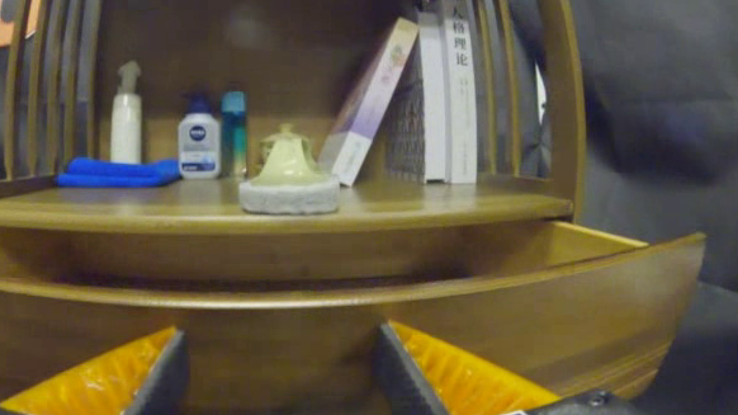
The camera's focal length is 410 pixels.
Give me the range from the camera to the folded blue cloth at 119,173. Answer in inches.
About 15.9 in
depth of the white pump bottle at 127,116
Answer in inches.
About 18.7 in
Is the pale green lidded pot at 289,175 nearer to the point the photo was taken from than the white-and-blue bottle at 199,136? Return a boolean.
True
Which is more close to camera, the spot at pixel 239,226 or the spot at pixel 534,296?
The spot at pixel 534,296
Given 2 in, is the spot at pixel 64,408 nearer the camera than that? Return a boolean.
False
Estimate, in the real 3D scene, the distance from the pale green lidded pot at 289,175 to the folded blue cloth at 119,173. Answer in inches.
About 10.1 in
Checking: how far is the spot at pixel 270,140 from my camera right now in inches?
About 19.9 in
